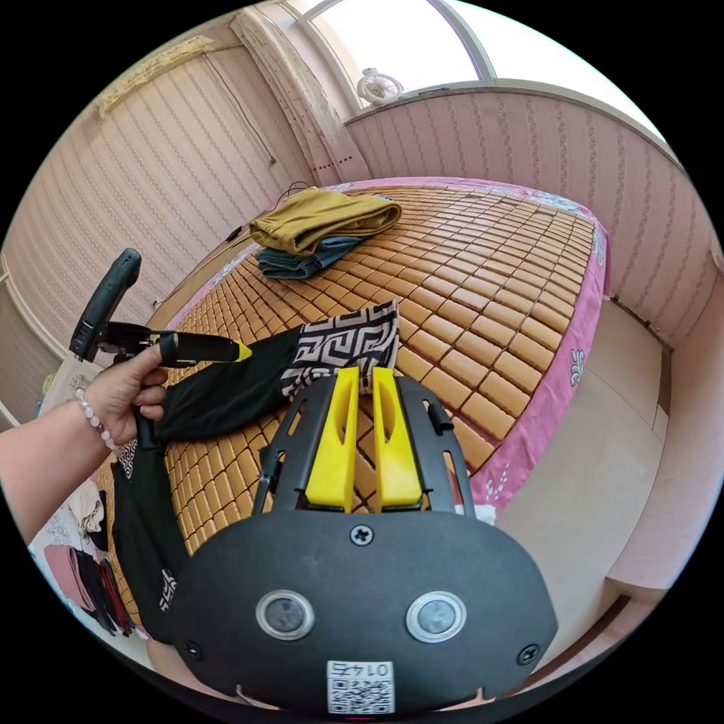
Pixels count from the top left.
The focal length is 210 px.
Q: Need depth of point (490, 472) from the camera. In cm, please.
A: 13.2cm
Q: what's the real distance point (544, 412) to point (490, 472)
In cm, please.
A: 7.0cm
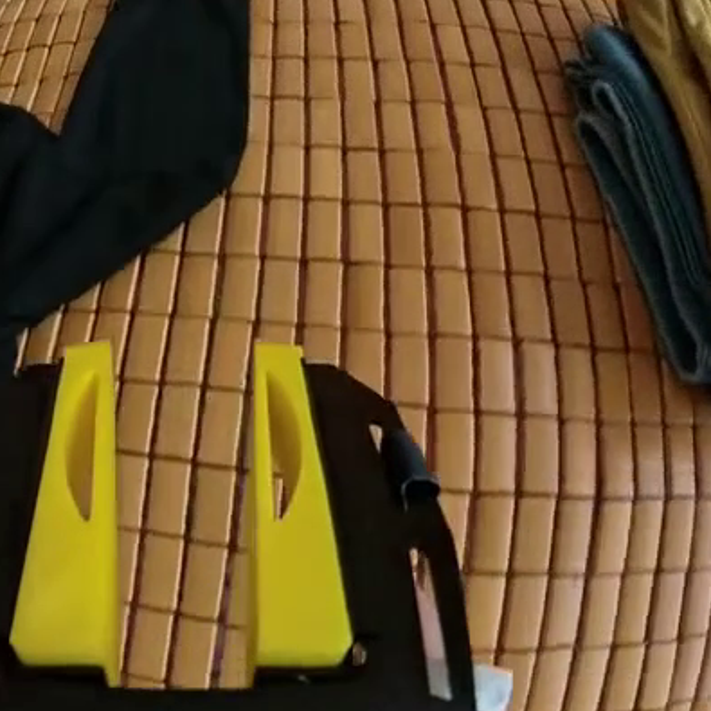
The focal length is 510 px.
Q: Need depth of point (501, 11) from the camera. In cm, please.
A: 37.2cm
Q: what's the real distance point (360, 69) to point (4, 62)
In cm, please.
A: 31.2cm
